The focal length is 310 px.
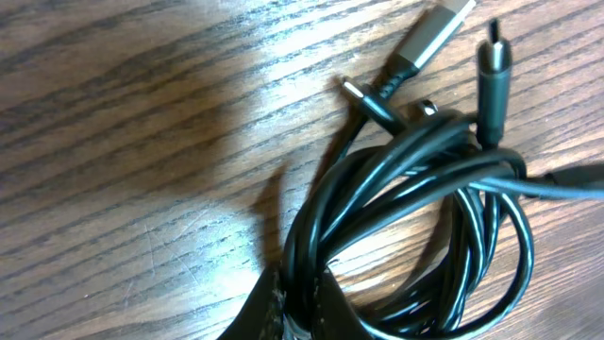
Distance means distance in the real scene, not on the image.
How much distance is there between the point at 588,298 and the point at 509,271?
0.099 metres

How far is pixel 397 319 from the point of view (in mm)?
143

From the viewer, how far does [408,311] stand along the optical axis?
14.3 centimetres

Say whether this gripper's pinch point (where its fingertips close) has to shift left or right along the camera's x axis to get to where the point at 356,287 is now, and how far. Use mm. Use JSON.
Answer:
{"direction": "right", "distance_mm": 26}

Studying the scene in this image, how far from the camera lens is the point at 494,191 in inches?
4.28

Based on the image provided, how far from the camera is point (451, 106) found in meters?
0.123

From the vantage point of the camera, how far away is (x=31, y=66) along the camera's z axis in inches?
3.10

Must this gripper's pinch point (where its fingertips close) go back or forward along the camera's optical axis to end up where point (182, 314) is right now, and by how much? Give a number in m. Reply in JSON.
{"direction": "forward", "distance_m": 0.023}

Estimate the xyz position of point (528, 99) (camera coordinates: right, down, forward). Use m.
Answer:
(0.100, -0.031, 0.135)

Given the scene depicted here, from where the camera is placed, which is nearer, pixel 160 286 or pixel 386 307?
pixel 160 286

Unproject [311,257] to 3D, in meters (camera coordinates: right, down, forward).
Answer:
(0.003, 0.025, 0.089)

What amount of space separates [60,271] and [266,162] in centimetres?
7.6

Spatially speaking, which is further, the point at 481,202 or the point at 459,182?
the point at 481,202

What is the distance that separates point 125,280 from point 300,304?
0.064 meters

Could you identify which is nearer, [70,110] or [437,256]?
[70,110]

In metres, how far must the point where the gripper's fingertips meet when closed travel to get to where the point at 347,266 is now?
0.046

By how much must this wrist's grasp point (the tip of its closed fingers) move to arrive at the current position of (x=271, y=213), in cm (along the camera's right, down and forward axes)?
(-1.1, -1.7, 2.0)

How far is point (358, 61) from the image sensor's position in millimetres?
105

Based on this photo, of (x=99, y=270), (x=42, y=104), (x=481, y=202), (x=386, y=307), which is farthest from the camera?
(x=386, y=307)

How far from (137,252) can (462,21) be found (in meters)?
0.142

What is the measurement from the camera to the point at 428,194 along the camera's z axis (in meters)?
0.099

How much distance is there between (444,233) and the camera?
0.485 ft

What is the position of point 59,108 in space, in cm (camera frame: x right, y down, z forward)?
(-6.7, -1.7, 8.4)

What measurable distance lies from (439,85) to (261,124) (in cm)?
7.0

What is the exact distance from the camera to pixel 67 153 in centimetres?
8.8

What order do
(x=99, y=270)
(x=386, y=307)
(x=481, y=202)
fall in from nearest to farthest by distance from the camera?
(x=99, y=270) → (x=481, y=202) → (x=386, y=307)

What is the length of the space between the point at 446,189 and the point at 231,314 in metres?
0.096
